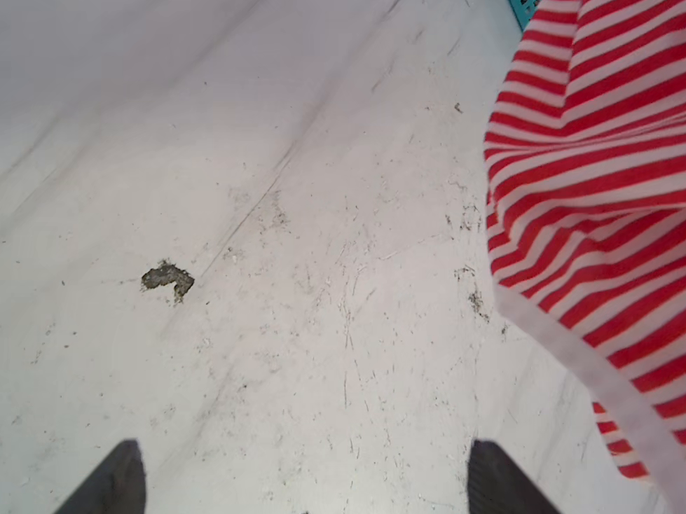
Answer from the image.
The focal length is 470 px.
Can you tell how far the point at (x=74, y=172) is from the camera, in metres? 0.280 metres
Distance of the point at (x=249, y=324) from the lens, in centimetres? 32.0 centimetres
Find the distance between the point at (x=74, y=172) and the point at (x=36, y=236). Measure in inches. 1.6 inches
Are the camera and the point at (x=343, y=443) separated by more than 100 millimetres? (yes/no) Yes
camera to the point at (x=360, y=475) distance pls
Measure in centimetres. 34.1 centimetres
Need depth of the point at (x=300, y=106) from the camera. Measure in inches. 14.3 inches
